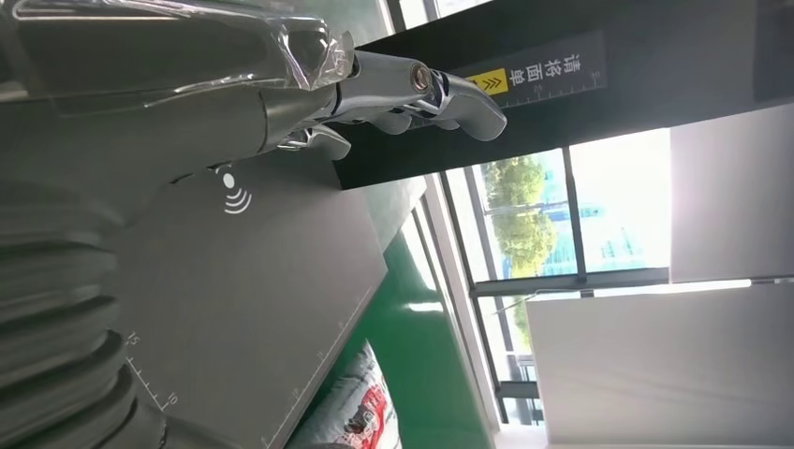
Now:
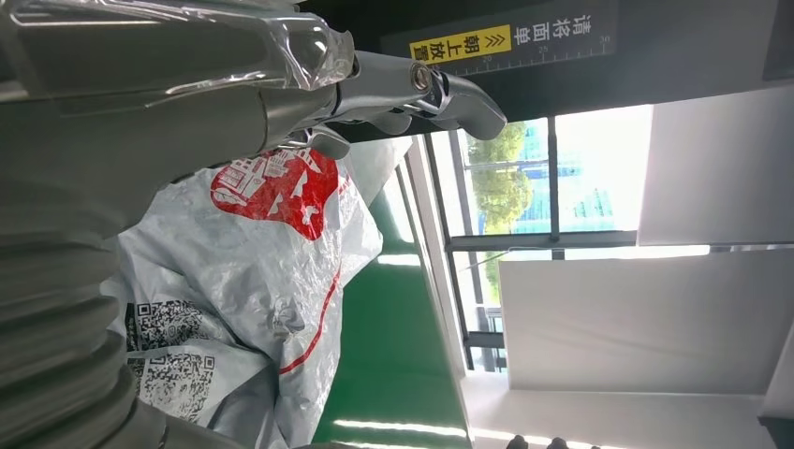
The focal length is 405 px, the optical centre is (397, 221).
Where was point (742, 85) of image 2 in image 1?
[736, 107]
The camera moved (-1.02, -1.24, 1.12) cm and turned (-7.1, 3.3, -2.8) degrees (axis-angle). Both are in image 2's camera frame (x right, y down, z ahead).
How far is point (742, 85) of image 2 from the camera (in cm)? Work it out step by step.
In image 1: (736, 107)
Lens distortion: small
With the camera's turn undone = (736, 107) rotated by (7.1, -3.3, 2.8) degrees = (717, 74)
Parallax in x = 717 − 742 = -25 px
Pixels from centre = 717 − 397 = 320 px
Depth = (focal length × move right − pixels from centre × move ahead) ÷ parallax = (405 × (-1.02) − 320 × 1.12) ÷ (-25) = (-413.1 − 358.4) ÷ (-25) = -771.5 ÷ (-25) = 30.9 cm
